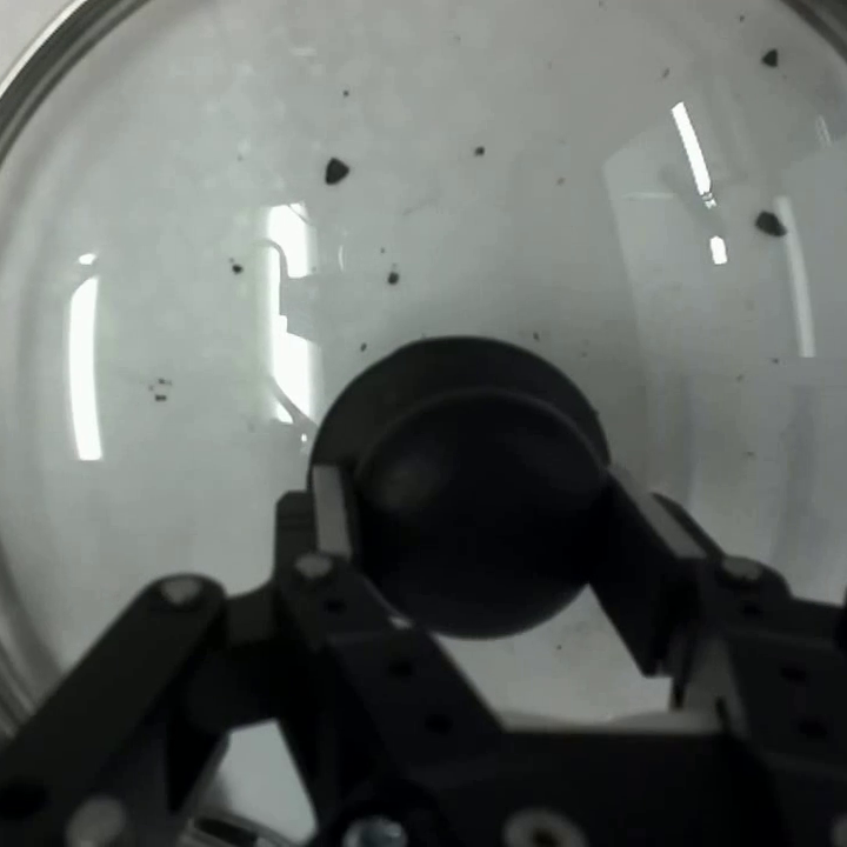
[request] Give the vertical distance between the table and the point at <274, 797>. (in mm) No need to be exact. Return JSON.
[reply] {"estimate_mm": 0}
